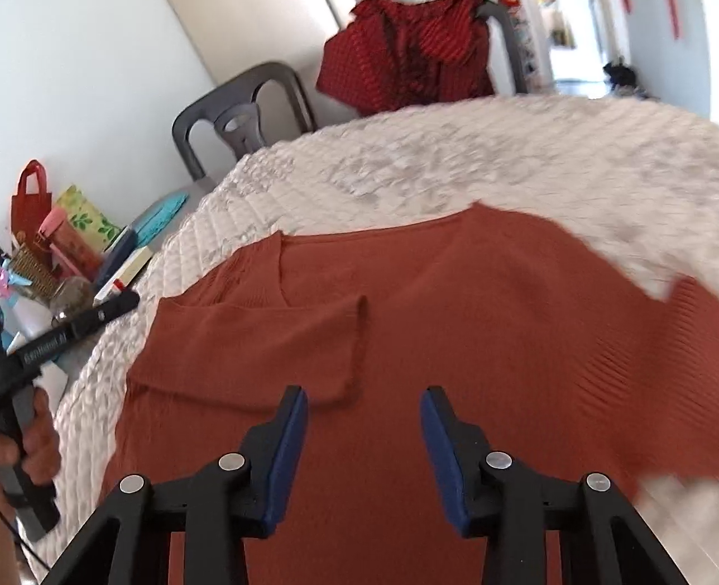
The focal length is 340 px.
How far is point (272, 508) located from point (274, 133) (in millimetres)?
901

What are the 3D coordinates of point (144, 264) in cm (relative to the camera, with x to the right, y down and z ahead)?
(-37.0, -5.3, 50.9)

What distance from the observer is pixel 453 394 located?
0.524 ft

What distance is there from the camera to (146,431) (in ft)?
0.700

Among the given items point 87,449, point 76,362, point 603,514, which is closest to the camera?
point 603,514

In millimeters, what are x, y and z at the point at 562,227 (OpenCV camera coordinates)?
(140, -46, 205)

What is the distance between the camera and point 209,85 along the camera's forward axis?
3.428ft

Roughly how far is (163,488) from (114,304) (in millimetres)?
200

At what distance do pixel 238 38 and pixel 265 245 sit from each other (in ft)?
3.560

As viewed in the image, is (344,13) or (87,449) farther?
(344,13)

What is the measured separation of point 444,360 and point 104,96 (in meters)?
1.156

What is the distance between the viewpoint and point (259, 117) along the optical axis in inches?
30.86

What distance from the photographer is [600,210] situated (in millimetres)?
218

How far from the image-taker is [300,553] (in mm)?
128

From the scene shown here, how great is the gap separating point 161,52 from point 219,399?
4.152 ft

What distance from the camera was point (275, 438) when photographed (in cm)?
8.4

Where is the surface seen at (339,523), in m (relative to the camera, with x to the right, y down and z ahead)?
(-0.010, 0.108, 0.135)

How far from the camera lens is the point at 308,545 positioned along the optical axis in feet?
0.428

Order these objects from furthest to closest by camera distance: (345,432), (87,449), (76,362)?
(76,362) → (87,449) → (345,432)

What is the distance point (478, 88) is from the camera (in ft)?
2.011

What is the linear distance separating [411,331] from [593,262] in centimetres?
12.2

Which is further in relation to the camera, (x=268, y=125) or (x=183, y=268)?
(x=268, y=125)

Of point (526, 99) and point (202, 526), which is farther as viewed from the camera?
point (526, 99)
